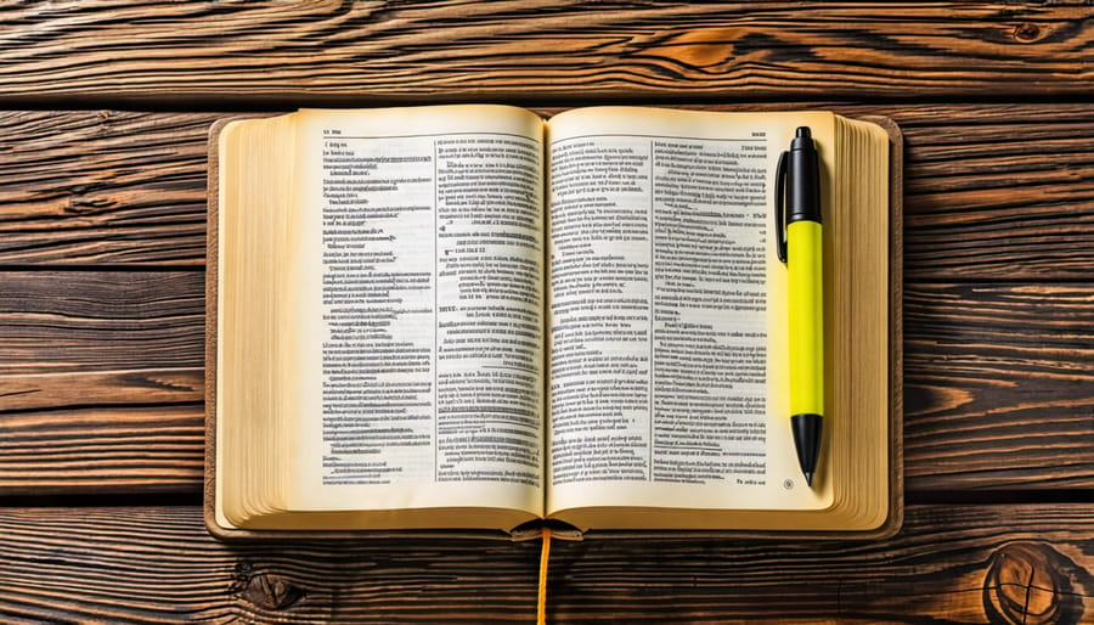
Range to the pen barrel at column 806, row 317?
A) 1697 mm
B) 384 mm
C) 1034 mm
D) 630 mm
D

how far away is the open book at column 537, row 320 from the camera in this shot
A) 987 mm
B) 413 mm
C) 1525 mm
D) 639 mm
D

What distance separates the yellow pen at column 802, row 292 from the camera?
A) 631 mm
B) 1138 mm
A

